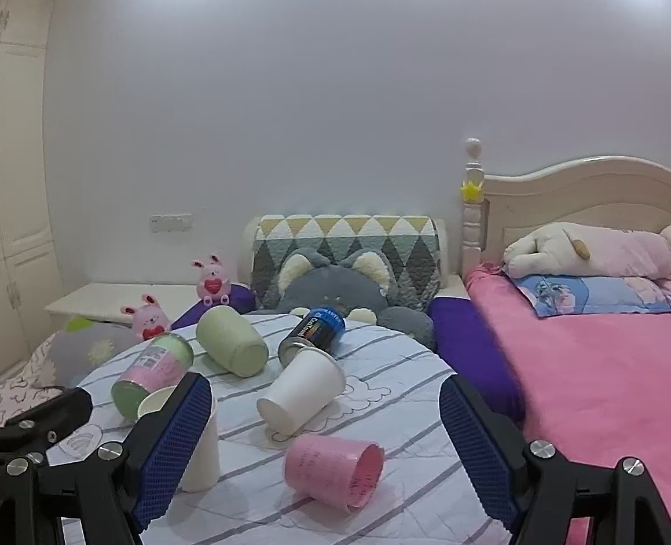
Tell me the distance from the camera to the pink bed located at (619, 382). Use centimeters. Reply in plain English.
Depth: 56.5 cm.

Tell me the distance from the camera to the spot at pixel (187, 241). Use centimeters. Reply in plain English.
Depth: 148.1 cm.

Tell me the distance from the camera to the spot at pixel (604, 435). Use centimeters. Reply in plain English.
Depth: 44.4 cm.

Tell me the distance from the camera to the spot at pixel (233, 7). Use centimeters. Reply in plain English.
Depth: 112.1 cm.

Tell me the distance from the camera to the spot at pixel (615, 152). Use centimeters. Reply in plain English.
Depth: 107.2 cm.

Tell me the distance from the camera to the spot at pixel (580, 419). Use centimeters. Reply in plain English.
Depth: 50.2 cm.

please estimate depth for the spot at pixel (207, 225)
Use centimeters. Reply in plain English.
Maybe 144.1 cm.

